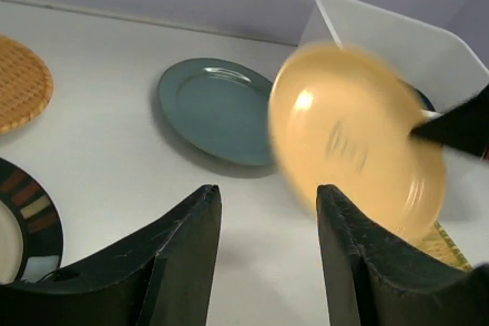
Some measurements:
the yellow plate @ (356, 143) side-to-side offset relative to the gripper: right by 8 centimetres
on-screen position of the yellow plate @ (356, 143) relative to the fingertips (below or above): above
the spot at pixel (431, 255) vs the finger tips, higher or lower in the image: lower
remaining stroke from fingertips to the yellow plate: 18 centimetres
